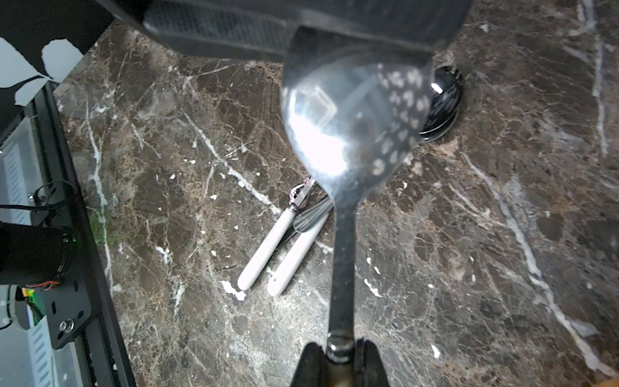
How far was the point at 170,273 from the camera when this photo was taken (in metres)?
0.333

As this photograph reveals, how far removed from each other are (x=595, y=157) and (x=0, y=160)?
31.47 inches

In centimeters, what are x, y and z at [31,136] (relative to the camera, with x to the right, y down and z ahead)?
(-44.6, -8.8, 52.4)

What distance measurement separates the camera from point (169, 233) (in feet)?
1.135

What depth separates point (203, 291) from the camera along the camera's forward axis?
30.9cm

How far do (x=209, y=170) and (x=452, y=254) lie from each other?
257mm

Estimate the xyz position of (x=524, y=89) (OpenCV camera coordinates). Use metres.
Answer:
(0.165, -0.075, 0.214)

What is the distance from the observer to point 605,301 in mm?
172

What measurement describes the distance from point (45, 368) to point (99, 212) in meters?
0.170

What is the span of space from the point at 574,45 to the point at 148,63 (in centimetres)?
48.6

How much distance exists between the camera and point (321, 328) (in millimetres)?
248

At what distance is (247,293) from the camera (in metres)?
0.287

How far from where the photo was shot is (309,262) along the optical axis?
0.870ft

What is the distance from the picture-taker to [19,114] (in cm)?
56.1

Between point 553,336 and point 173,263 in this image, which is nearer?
point 553,336

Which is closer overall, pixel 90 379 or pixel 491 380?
pixel 491 380

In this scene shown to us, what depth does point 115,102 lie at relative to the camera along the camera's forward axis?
44.7 cm

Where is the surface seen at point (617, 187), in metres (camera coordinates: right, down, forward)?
(0.201, -0.004, 0.179)

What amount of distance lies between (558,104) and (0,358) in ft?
2.148

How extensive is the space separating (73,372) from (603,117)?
54.1 centimetres

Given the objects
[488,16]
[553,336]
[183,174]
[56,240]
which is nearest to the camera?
[553,336]

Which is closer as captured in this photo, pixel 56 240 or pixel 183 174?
pixel 183 174

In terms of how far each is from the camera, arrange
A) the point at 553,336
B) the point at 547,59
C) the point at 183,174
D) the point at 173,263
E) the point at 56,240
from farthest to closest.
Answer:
the point at 56,240 → the point at 183,174 → the point at 173,263 → the point at 547,59 → the point at 553,336
